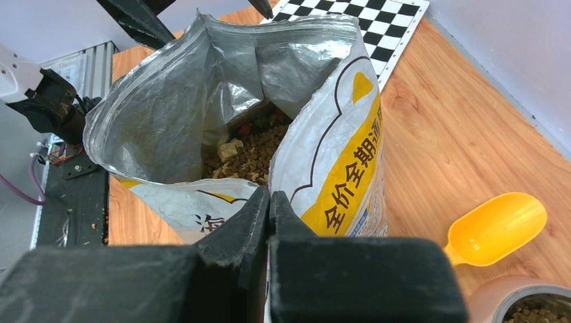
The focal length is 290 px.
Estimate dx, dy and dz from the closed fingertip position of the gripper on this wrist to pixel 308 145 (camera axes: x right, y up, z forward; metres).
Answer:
(0.020, 0.026, 0.007)

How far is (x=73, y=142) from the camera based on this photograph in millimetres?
560

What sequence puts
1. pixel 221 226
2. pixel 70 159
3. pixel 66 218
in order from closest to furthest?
pixel 221 226 < pixel 66 218 < pixel 70 159

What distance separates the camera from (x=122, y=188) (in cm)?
51.9

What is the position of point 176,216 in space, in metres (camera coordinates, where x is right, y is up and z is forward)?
(-0.067, -0.036, 0.182)

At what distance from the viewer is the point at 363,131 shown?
18.0cm

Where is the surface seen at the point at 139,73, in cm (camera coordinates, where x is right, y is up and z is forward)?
(-10.0, 6.0, 20.0)

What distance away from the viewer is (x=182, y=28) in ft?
2.433

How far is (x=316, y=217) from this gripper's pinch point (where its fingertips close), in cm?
3.1

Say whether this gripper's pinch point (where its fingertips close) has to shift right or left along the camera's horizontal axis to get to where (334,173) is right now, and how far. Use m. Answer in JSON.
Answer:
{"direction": "right", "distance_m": 0.036}

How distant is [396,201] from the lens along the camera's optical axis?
42.7cm

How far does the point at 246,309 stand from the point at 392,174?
0.423 metres

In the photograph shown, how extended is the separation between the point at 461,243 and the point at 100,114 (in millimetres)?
410

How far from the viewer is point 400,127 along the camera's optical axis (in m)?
0.489

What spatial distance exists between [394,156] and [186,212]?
376 millimetres

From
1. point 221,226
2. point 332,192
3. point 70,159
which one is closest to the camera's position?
point 221,226

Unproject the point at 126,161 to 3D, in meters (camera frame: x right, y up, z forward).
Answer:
(-0.108, -0.001, 0.199)

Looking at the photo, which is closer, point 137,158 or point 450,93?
point 137,158

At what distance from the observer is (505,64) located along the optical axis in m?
0.491

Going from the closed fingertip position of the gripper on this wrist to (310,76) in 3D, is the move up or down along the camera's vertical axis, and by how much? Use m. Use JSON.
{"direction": "up", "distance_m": 0.085}

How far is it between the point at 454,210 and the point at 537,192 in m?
0.116

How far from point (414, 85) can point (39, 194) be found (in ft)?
2.376

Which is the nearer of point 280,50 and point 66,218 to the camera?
point 280,50

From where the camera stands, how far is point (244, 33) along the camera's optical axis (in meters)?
0.221

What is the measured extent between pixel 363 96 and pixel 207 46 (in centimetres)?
13.5

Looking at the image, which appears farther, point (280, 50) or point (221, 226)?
point (280, 50)

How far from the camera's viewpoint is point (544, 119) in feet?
1.484
